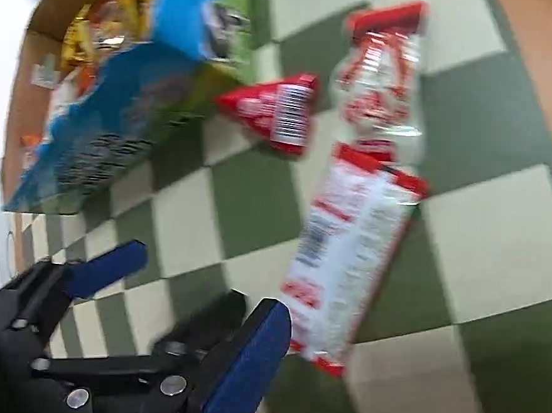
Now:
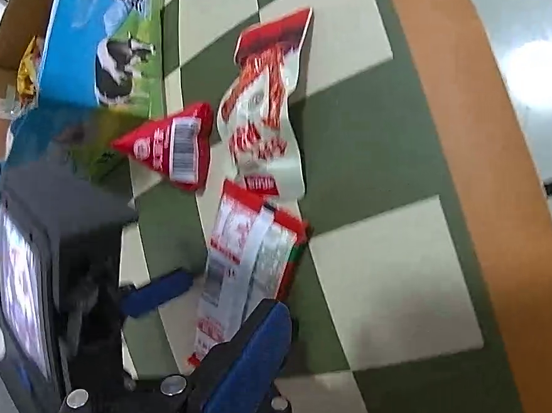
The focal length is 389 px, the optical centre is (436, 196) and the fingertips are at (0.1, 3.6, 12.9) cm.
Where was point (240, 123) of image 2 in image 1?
[362, 92]
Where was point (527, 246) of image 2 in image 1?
out of view
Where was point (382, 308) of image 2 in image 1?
[492, 262]
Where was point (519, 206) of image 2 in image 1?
out of view
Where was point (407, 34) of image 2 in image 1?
[516, 33]
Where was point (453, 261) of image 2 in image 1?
out of view
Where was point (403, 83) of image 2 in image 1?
[513, 72]
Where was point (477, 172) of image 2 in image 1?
out of view
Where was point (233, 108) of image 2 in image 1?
[355, 77]
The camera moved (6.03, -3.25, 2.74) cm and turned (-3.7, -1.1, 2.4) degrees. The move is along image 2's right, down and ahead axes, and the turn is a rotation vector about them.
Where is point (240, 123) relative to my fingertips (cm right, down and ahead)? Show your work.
In image 1: (362, 92)
Lens distortion: too large to triangulate
Depth ≈ 18.6 cm
Right of the camera ≈ -10.4 cm
Down from the camera ≈ -3.9 cm
Offset = (right, down, depth) - fingertips = (-10.4, -3.9, 18.6) - (0.1, 3.6, 12.9) = (-10.5, -7.5, 5.7) cm
Between the fingers? no
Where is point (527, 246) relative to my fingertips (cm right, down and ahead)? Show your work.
In image 1: out of view, so can't triangulate
Depth ≈ 16.3 cm
Right of the camera = (x - centre x) × depth / focal length = (527 - 436) × 16.3 / 389 = 3.8 cm
Down from the camera = (y - centre y) × depth / focal length = (246 - 196) × 16.3 / 389 = 2.1 cm
Offset = (right, down, depth) - fingertips = (3.8, 2.1, 16.3) - (0.1, 3.6, 12.9) = (3.7, -1.5, 3.4) cm
Between the fingers? no
